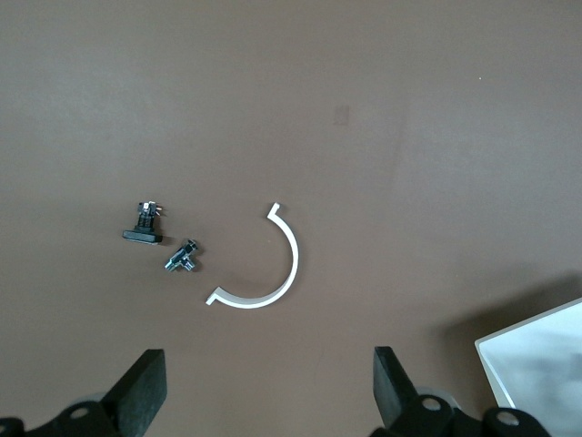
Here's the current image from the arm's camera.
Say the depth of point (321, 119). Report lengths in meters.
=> 0.532 meters
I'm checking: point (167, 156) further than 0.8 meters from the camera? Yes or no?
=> no
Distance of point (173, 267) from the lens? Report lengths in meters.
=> 0.554 meters
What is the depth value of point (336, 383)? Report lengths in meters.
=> 0.590 meters
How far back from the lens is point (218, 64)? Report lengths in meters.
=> 0.524 meters
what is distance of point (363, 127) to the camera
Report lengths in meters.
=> 0.533 meters
